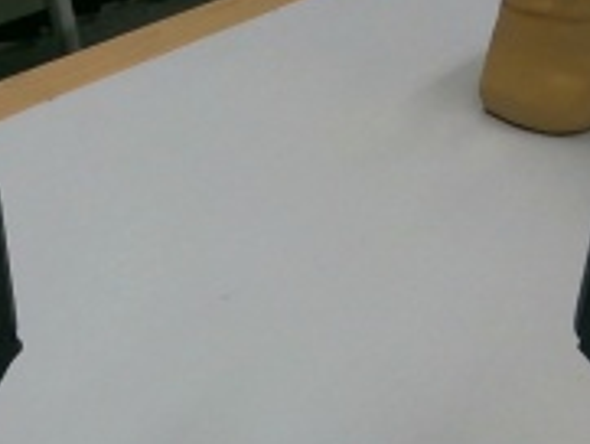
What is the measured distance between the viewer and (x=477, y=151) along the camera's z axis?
36.8 centimetres

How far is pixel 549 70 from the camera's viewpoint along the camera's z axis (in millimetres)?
361

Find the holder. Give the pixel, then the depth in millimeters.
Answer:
(562, 44), 353 millimeters

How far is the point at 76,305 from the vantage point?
27.6 cm

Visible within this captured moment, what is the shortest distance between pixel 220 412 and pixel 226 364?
0.02m

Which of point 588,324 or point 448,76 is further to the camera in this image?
point 448,76

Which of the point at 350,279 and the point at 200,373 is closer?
the point at 200,373

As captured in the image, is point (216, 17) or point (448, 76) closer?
point (448, 76)

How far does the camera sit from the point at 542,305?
0.27 m

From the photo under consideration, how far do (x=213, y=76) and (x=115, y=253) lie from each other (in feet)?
0.61

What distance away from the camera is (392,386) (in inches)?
9.46

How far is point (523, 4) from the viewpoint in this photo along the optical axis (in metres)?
0.36

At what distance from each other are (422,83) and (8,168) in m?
0.24

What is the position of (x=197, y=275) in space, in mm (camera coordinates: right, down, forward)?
(-41, 22, 291)

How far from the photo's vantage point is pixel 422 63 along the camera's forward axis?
0.46m

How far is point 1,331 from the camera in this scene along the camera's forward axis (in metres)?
0.10

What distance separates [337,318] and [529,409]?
0.07m

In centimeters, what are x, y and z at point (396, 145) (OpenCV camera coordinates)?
(5.2, -3.9, 37.4)
